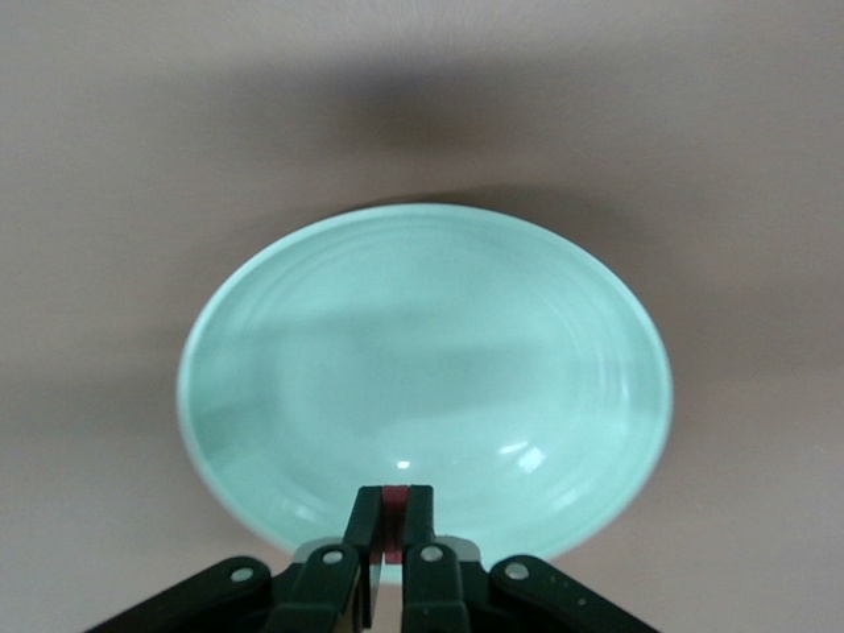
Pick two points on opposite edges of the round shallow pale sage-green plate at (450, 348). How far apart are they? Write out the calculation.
Physical span: about 18.8 cm
Edge pixels: (182, 362), (670, 401)
Span in the image = sqrt((670 - 182)^2 + (401 - 362)^2) = 490 px
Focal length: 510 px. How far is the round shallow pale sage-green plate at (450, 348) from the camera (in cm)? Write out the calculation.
Depth = focal length * physical span / span in the image = 510 * 18.8 / 490 = 19.6 cm
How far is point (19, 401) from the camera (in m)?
0.235
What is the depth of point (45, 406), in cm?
23.7
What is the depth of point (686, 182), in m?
0.186
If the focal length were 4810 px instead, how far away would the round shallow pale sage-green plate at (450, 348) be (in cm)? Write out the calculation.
Depth = focal length * physical span / span in the image = 4810 * 18.8 / 490 = 184.5 cm
